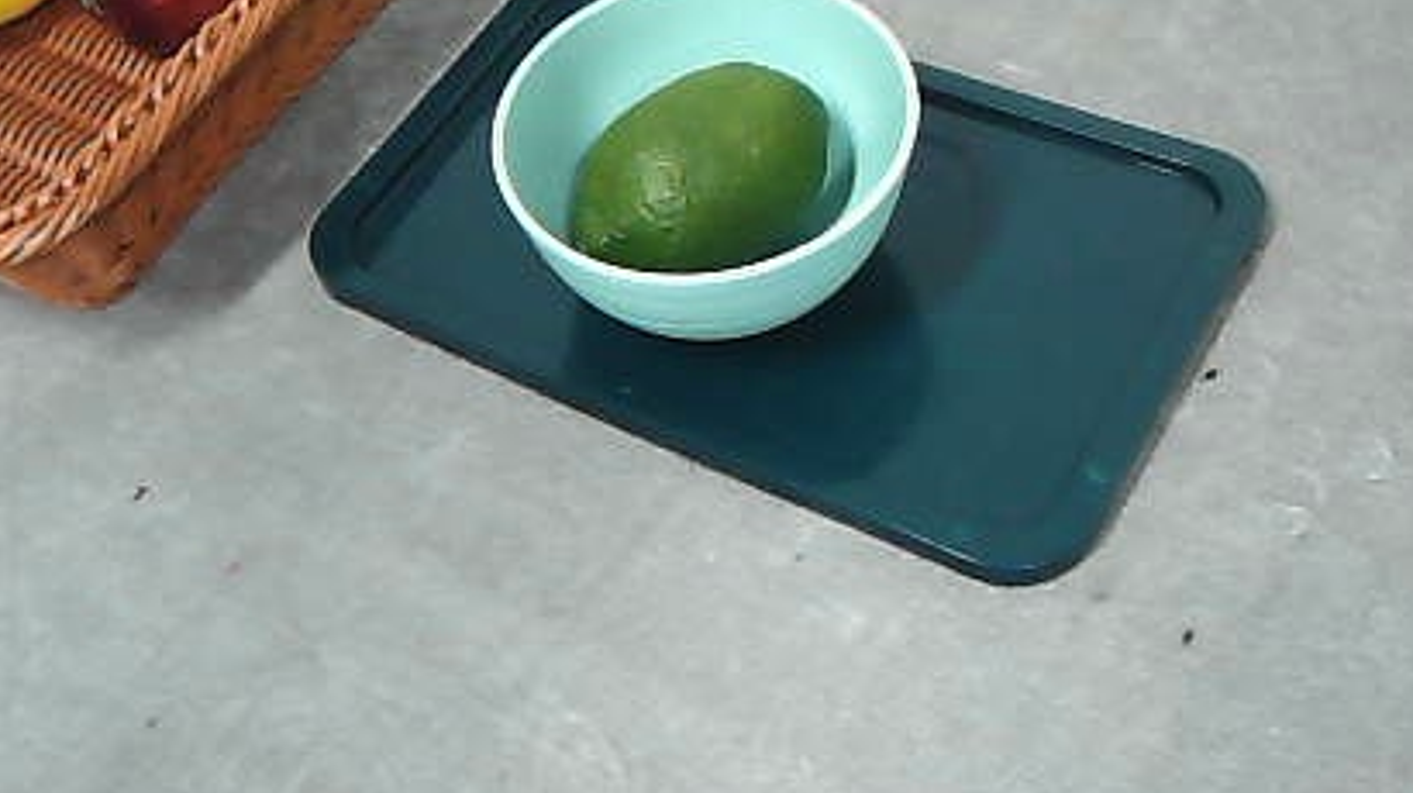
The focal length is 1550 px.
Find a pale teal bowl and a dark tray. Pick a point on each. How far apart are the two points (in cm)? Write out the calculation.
Pale teal bowl: at (673, 25), depth ≈ 45.8 cm
Dark tray: at (966, 412), depth ≈ 43.7 cm
Difference across the image ≈ 14.2 cm
Depth difference = 45.8 - 43.7 = 2.1 cm
Total distance = √(difference across the image² + depth difference²) = √(14.2² + 2.1²) = 14.4 cm
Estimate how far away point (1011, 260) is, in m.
0.464
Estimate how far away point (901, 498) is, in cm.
42.6
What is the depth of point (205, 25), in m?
0.473
